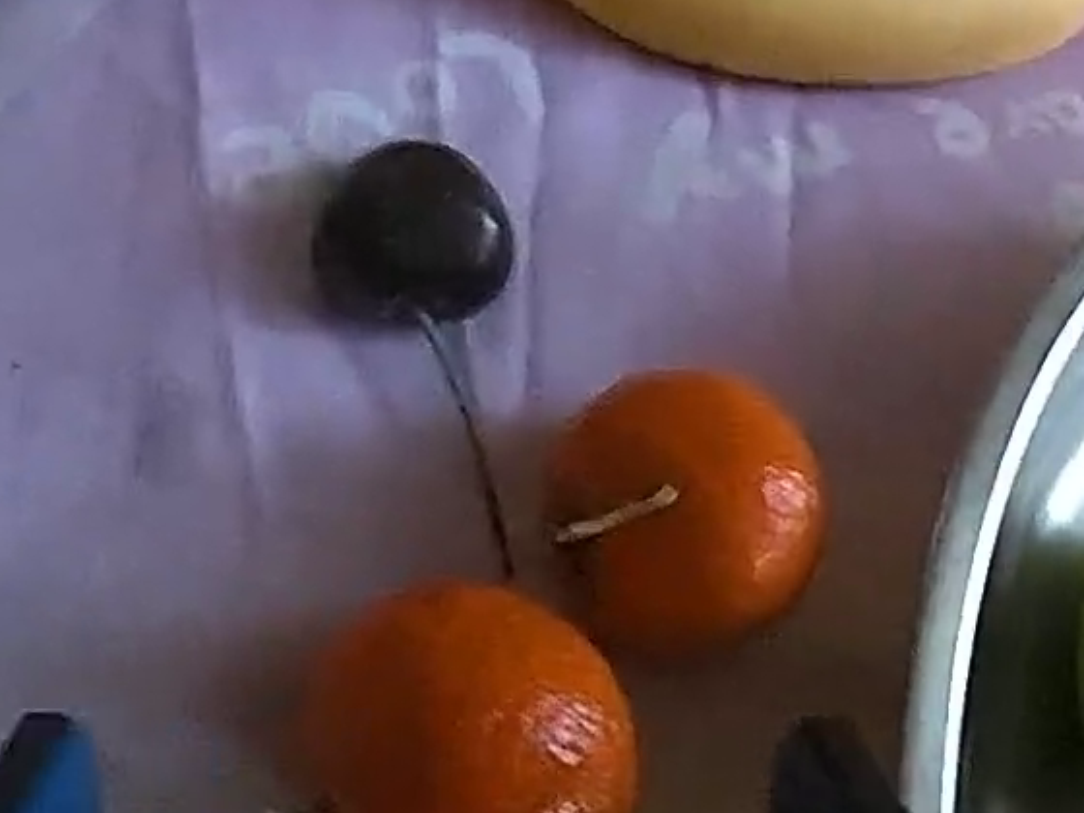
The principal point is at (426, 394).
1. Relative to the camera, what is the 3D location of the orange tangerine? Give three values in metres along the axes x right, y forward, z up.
0.004, 0.125, -0.035
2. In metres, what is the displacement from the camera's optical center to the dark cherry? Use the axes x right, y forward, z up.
-0.002, 0.160, 0.027
